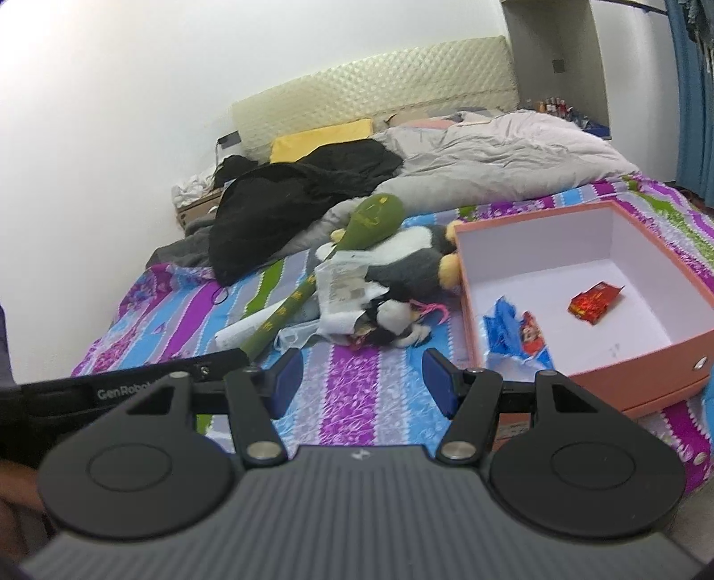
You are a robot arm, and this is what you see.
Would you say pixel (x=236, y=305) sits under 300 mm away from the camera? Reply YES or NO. NO
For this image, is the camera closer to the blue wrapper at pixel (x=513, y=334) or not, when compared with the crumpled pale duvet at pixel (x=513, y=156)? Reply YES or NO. YES
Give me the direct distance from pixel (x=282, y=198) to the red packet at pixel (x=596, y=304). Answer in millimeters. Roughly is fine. roughly 716 mm
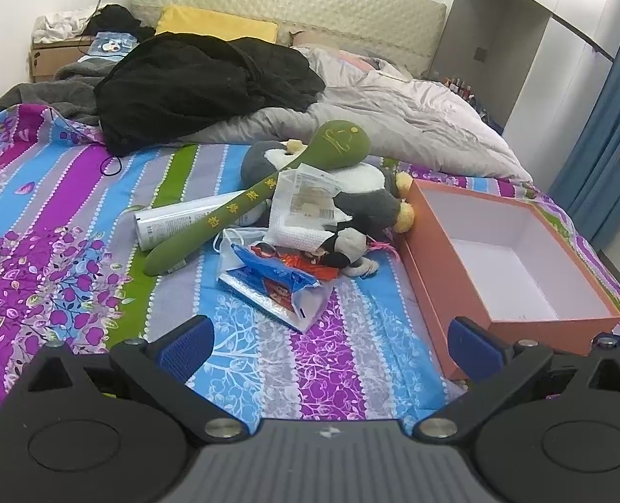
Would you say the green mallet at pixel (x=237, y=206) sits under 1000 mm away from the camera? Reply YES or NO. YES
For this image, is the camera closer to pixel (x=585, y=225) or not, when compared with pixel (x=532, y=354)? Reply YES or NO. NO
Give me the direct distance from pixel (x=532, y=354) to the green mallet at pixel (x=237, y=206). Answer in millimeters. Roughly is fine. roughly 500 mm
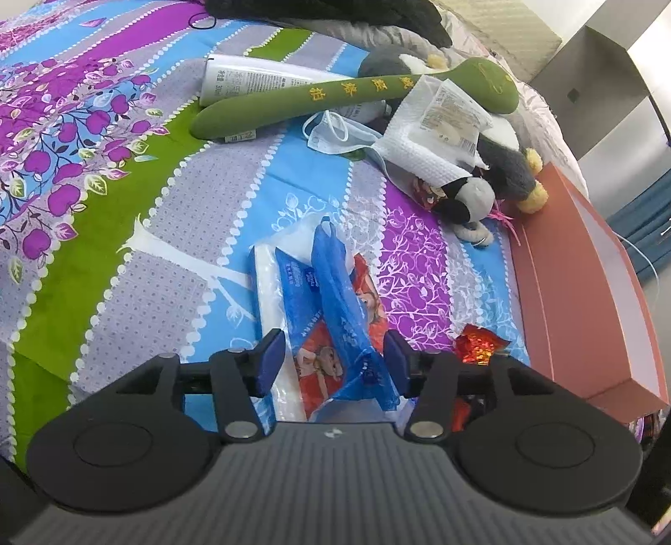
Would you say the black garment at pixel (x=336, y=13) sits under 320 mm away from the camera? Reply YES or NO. NO
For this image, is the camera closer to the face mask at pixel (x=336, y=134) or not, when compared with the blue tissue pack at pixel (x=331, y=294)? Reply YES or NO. NO
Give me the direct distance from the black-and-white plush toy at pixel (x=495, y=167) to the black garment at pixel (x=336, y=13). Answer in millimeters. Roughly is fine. roughly 405 mm
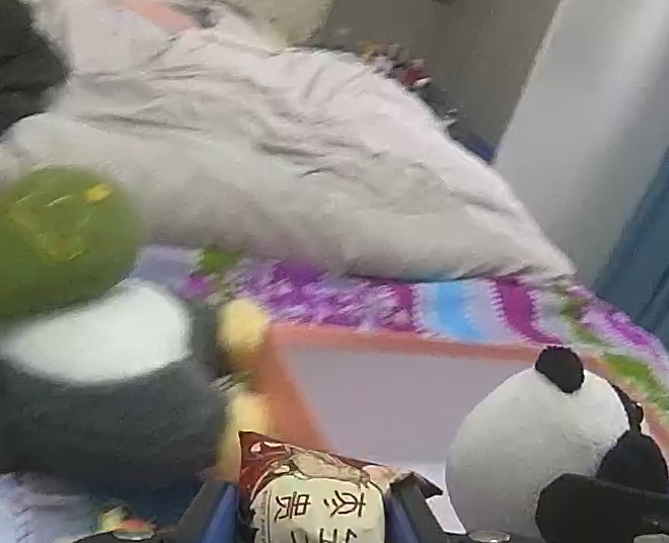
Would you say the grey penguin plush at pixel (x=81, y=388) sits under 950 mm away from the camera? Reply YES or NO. YES
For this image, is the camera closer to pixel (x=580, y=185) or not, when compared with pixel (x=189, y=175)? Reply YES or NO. NO
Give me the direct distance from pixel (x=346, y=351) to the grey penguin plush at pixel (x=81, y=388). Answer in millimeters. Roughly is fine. roughly 186 mm
